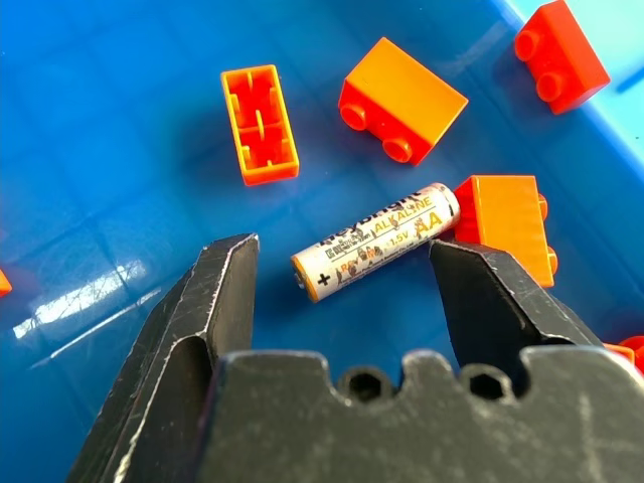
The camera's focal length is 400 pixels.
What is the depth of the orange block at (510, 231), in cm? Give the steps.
Actual size ≈ 2.6 cm
Edges: (453, 231), (545, 231)
Size in the image = 545 − 453 = 92 px
Depth = focal length × actual size ÷ size in the image = 400 × 2.6 ÷ 92 = 11.3 cm
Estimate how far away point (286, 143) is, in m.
0.118
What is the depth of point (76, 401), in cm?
10.8
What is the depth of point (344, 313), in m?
0.121
